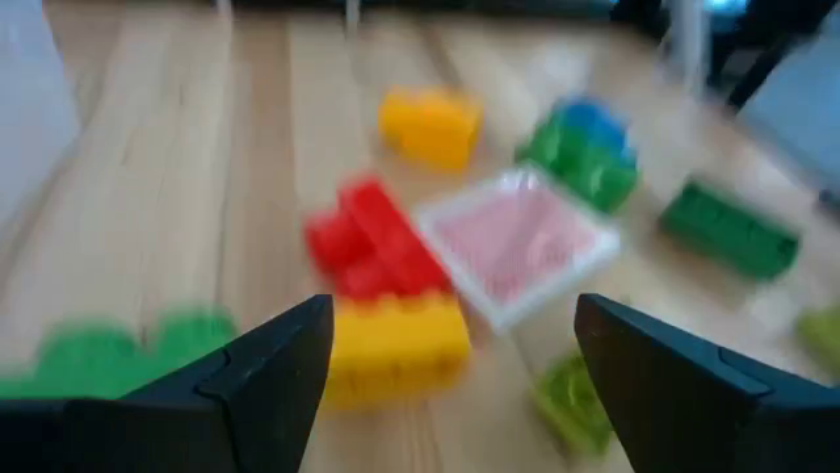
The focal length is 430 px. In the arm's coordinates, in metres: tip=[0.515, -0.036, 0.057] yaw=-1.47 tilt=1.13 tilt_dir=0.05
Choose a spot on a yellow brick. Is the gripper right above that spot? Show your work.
Yellow brick: pixel (395, 344)
Going straight down, the gripper lands at: (431, 417)
Gap right in the picture: about -0.015 m
Gap up in the picture: about 0.011 m
Picture right, in the arm's axes = (cos(yaw), sin(yaw)) = (cos(-1.47), sin(-1.47)) = (0.101, -0.995)
Picture up, in the arm's axes = (-sin(yaw), cos(yaw)) = (0.995, 0.101)
Move = gap right * picture right + gap up * picture up = -0.015 * (0.101, -0.995) + 0.011 * (0.995, 0.101) = (0.009, 0.016) m
Target = tip + move = (0.515, -0.036) + (0.009, 0.016) = (0.524, -0.020) m
Length of the move = sqrt(0.009^2 + 0.016^2) = 0.018 m
Lined up (within 0.02 m)? 0.018 < 0.02, so yes
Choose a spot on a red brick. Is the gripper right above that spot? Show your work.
Red brick: pixel (370, 243)
Going straight down, the gripper lands at: (431, 417)
Gap right in the picture: about -0.028 m
Gap up in the picture: about 0.054 m
Picture right, in the arm's axes = (cos(yaw), sin(yaw)) = (cos(-1.47), sin(-1.47)) = (0.101, -0.995)
Picture up, in the arm's axes = (-sin(yaw), cos(yaw)) = (0.995, 0.101)
Move = gap right * picture right + gap up * picture up = -0.028 * (0.101, -0.995) + 0.054 * (0.995, 0.101) = (0.051, 0.033) m
Target = tip + move = (0.515, -0.036) + (0.051, 0.033) = (0.566, -0.003) m
Length of the move = sqrt(0.051^2 + 0.033^2) = 0.061 m
Lined up (within 0.02 m)? 0.061 >= 0.02, so no
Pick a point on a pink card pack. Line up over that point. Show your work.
Pink card pack: pixel (515, 243)
Going straight down, the gripper lands at: (431, 417)
Gap right in the picture: about 0.037 m
Gap up in the picture: about 0.073 m
Picture right, in the arm's axes = (cos(yaw), sin(yaw)) = (cos(-1.47), sin(-1.47)) = (0.101, -0.995)
Picture up, in the arm's axes = (-sin(yaw), cos(yaw)) = (0.995, 0.101)
Move = gap right * picture right + gap up * picture up = 0.037 * (0.101, -0.995) + 0.073 * (0.995, 0.101) = (0.076, -0.029) m
Target = tip + move = (0.515, -0.036) + (0.076, -0.029) = (0.591, -0.065) m
Length of the move = sqrt(0.076^2 + (-0.029)^2) = 0.081 m
Lined up to begin with (within 0.02 m)? 0.081 >= 0.02, so no
